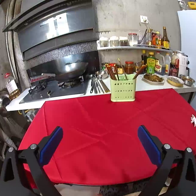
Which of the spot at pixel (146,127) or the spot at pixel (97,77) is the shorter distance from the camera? The spot at pixel (146,127).
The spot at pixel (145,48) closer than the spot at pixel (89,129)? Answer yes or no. No.
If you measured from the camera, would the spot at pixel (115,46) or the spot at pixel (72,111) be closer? The spot at pixel (72,111).
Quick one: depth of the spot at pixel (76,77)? About 73.9 cm.
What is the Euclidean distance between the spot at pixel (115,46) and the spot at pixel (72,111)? About 64.2 cm.
